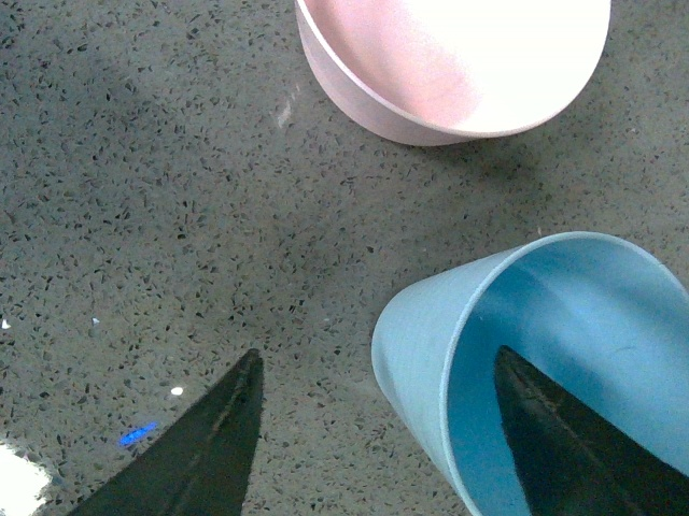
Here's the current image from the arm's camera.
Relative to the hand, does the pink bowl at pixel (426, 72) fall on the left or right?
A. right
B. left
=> A
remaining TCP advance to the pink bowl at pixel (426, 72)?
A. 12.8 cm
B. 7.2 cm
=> A
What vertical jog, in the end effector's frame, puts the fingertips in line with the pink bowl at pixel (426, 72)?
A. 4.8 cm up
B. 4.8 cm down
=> A
